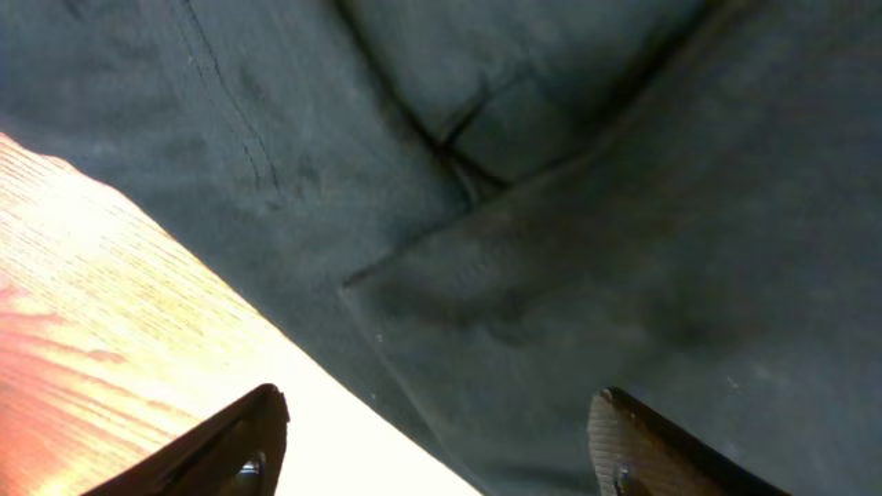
From the tips of the fingers, how far forward along the approach axis is the cloth seen at [656, 269]?
[A] 1.4 centimeters [B] 5.4 centimeters [C] 10.6 centimeters [D] 2.7 centimeters
[B]
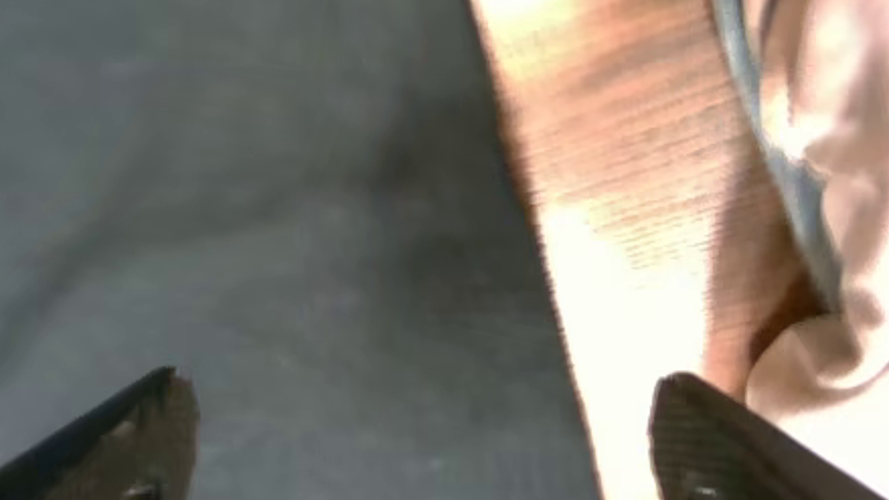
From the tips of the fingers, how far forward along the approach axis is the black fabric seen at [140, 164]?
[A] 9.3 centimeters [B] 4.3 centimeters
[A]
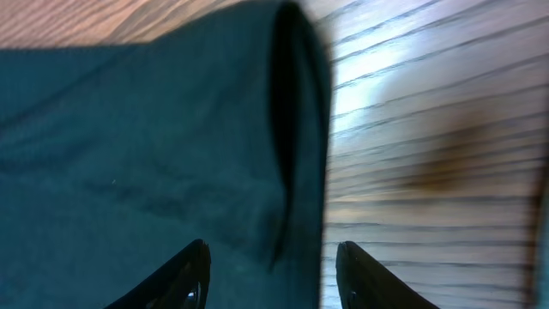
From the tips of the fingers, how far forward along the approach axis is the black fabric seen at [165, 132]?
[A] 12.0 centimeters [B] 7.9 centimeters [C] 3.4 centimeters [D] 5.2 centimeters
[B]
